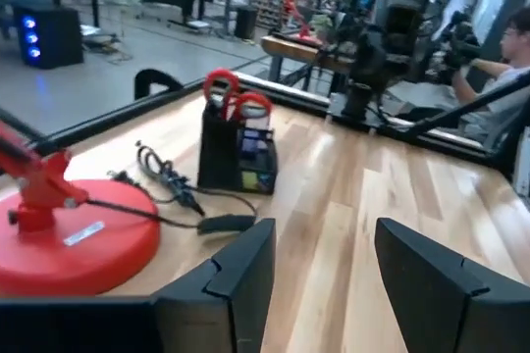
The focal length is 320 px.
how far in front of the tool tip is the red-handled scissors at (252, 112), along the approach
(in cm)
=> 28.2
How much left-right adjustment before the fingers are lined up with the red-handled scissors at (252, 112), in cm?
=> left 6.8
